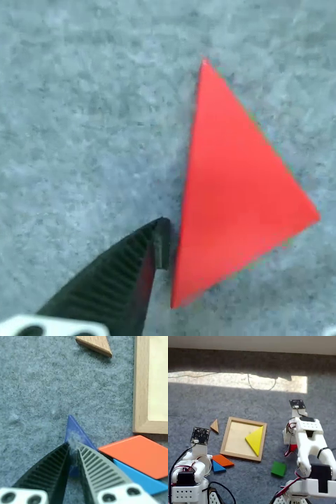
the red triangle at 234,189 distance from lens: 11 centimeters
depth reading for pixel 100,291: 9 centimeters
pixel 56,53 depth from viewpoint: 11 centimeters
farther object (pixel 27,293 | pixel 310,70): pixel 27,293
